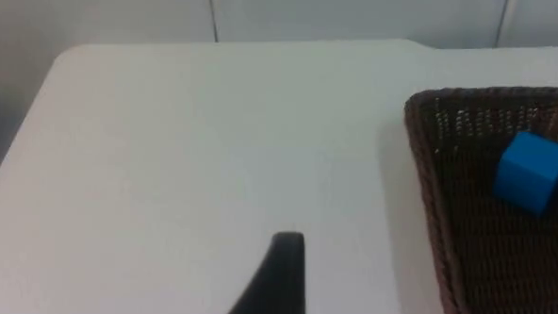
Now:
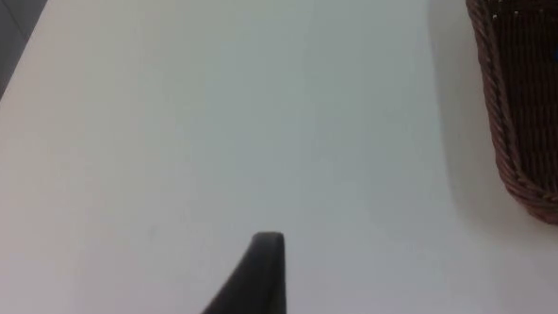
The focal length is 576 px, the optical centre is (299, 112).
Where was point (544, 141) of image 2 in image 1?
[485, 274]
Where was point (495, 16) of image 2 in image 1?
[437, 151]
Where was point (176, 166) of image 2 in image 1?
[136, 302]
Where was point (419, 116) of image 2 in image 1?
[371, 248]
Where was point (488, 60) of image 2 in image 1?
[431, 198]
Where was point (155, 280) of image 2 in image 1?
out of view
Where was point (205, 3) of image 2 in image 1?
[170, 135]
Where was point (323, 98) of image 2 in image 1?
[281, 230]
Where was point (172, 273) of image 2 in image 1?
out of view
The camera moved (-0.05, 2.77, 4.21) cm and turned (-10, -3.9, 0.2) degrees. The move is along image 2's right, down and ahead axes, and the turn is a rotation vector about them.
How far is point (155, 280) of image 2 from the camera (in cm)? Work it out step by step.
Same point in image 1: out of view, so can't triangulate
Depth ≈ 42.3 cm
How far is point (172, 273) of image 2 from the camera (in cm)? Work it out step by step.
Same point in image 1: out of view, so can't triangulate
Depth ≈ 42.5 cm
